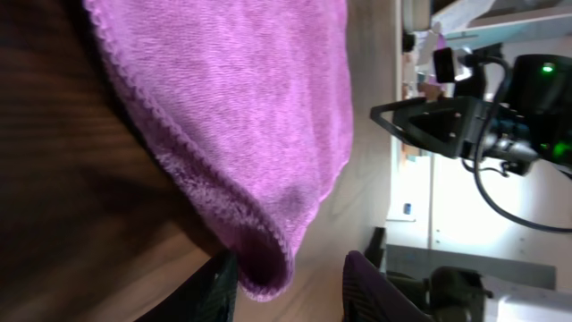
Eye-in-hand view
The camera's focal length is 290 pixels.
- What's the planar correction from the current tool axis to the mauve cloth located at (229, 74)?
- 2.5 cm to the left, then 5.1 cm up
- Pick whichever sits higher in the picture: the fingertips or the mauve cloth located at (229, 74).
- the mauve cloth located at (229, 74)
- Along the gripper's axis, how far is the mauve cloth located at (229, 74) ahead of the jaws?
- approximately 5.8 cm
